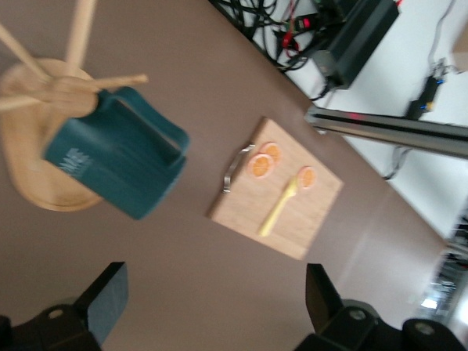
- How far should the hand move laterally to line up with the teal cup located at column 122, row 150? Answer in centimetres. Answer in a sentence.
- The lateral offset of the teal cup located at column 122, row 150 from the gripper fingertips is 8.0 centimetres to the left.
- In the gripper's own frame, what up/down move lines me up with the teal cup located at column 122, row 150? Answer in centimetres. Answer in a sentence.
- The up/down offset of the teal cup located at column 122, row 150 from the tool axis, in the gripper's own frame, is 6.7 centimetres up.
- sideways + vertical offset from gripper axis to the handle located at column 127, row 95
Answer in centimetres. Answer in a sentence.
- The alignment correction needed for the handle located at column 127, row 95 in the gripper frame is 7.3 centimetres to the left and 11.0 centimetres up.
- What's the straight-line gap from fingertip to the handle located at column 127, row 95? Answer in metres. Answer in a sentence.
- The gap between the jaw tips and the handle located at column 127, row 95 is about 0.153 metres.
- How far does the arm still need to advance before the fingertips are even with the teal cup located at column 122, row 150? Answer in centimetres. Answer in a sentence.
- The approach-axis offset between the TCP and the teal cup located at column 122, row 150 is 8.3 centimetres.
